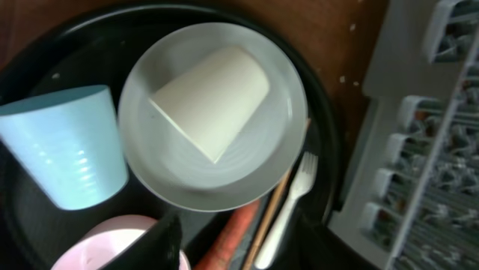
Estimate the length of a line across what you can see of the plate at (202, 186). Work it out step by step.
Real size ≈ 18.6 cm
Edge pixels: (193, 25), (232, 208)
Apparent size = √((232 − 193)² + (208 − 25)²) = 187 px
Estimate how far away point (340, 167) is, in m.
0.295
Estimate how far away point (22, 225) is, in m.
0.226
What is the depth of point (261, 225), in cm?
29.8
